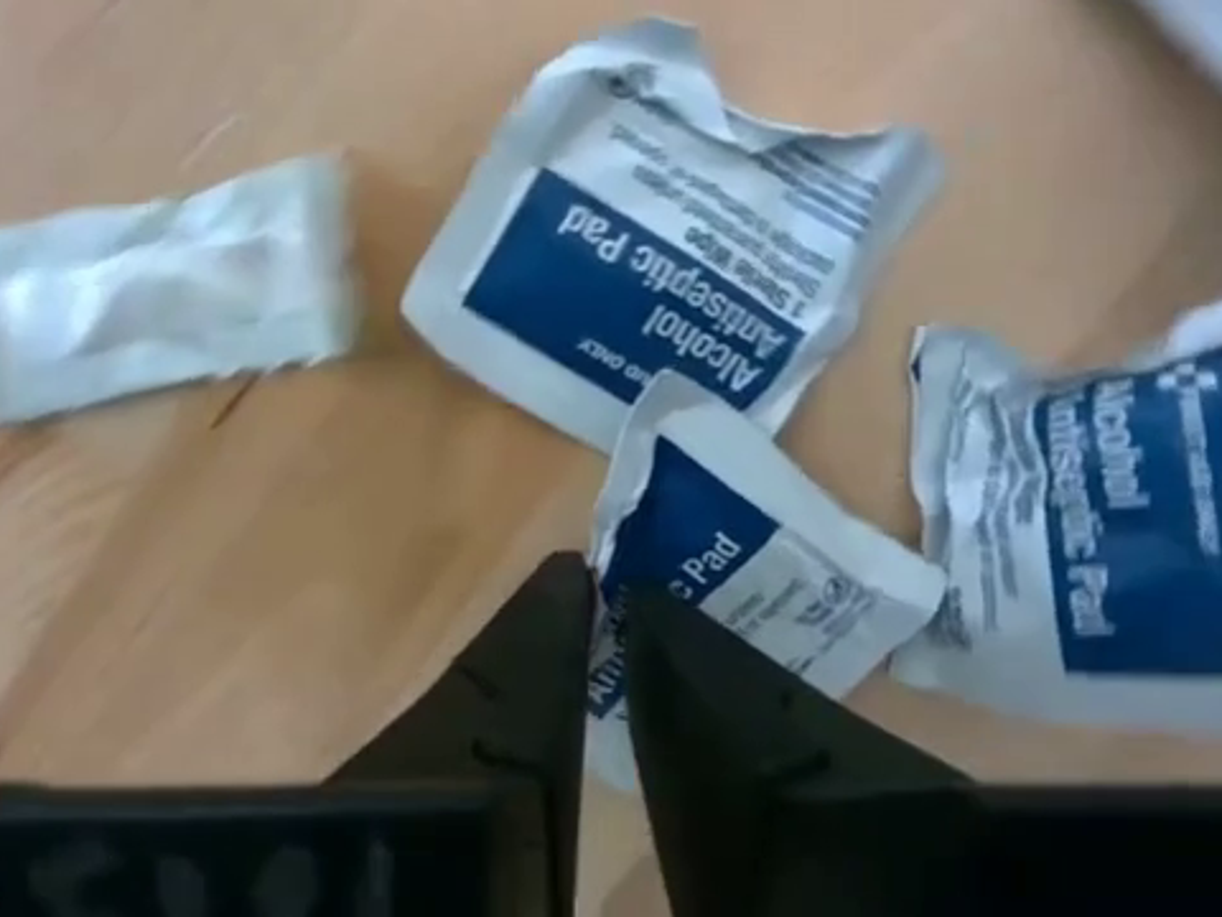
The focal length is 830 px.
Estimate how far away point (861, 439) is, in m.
0.082
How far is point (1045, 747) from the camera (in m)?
0.097
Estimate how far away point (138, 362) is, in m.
0.081
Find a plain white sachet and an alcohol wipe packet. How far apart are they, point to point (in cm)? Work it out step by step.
Plain white sachet: pixel (85, 306), depth ≈ 7.8 cm
Alcohol wipe packet: pixel (673, 230), depth ≈ 7.7 cm
Gap in the image plane ≈ 5.6 cm
Depth gap = 7.8 - 7.7 = 0.1 cm
Total distance = √(gap in the image plane² + depth gap²) = √(5.6² + 0.1²) = 5.6 cm
